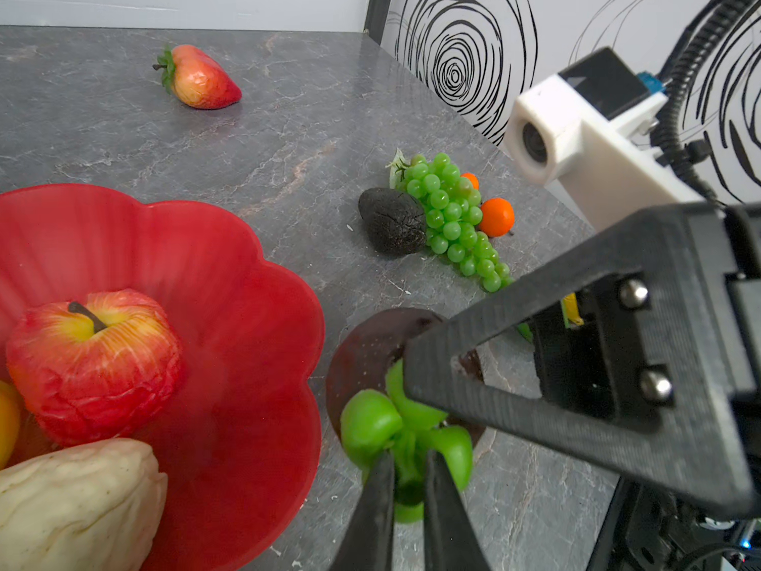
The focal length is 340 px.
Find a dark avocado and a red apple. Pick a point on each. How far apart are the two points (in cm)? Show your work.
Dark avocado: pixel (394, 220), depth: about 31.0 cm
Red apple: pixel (91, 364), depth: about 15.4 cm
Difference across the image: about 15.4 cm
Depth difference = 31.0 - 15.4 = 15.6 cm
Total distance = sqrt(difference across the image^2 + depth difference^2) = sqrt(15.4^2 + 15.6^2) = 21.9 cm
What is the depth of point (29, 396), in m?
0.15
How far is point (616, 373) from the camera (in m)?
0.09
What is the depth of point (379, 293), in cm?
31.8
